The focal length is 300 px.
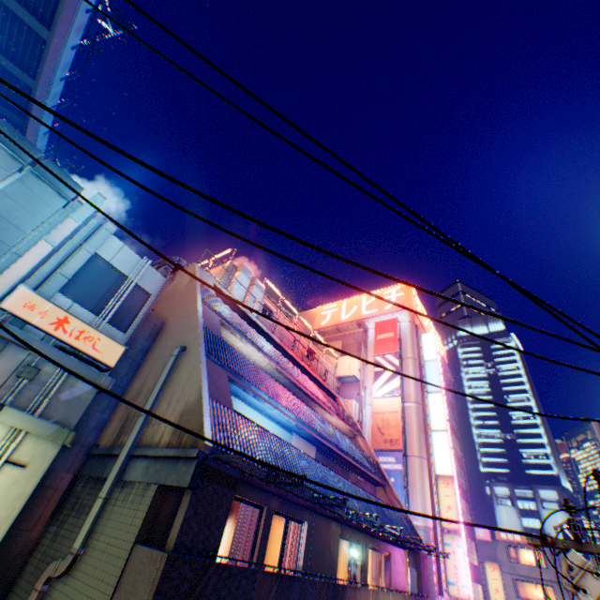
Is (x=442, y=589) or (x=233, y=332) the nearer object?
(x=233, y=332)

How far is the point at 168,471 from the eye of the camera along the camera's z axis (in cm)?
718

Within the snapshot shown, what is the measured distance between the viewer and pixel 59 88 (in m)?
20.2

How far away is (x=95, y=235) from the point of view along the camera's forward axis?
29.4ft

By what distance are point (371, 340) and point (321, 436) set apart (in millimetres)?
19973

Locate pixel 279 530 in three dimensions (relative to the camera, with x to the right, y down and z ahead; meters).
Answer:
(-0.72, 8.24, 10.73)

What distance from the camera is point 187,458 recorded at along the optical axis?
7094mm

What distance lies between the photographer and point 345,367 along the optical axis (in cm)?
2983

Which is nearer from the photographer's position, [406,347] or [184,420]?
[184,420]

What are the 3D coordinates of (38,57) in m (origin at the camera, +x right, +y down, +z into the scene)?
(-15.15, -14.06, 17.41)

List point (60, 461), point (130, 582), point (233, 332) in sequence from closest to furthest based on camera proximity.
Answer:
point (130, 582) → point (60, 461) → point (233, 332)

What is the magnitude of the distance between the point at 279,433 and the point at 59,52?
24744mm

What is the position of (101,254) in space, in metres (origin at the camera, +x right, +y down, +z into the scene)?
(-6.02, -1.38, 9.10)

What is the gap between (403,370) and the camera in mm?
29188

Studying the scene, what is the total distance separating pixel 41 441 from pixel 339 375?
82.5 ft

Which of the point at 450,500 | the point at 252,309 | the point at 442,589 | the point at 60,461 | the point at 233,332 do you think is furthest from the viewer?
the point at 450,500

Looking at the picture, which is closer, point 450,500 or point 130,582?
point 130,582

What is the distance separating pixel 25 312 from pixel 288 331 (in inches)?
635

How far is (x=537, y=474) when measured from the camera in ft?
192

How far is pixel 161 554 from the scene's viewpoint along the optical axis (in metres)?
5.93

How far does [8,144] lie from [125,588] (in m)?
10.4

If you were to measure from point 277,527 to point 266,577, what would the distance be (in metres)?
3.25

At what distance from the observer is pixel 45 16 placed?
15930mm
